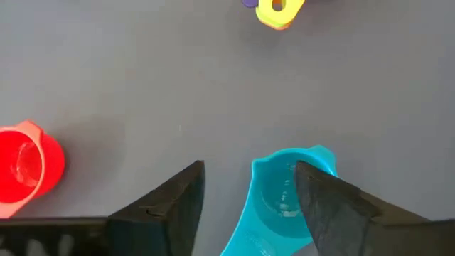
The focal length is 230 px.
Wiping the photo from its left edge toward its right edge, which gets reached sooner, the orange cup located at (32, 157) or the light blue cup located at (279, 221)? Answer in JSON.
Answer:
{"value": "the orange cup"}
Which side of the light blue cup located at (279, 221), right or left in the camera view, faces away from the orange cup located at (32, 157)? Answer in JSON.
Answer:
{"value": "right"}
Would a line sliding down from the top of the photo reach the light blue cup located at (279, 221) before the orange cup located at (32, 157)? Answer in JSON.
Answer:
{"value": "no"}
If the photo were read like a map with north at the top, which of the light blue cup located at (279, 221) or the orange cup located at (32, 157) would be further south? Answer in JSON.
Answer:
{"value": "the light blue cup"}
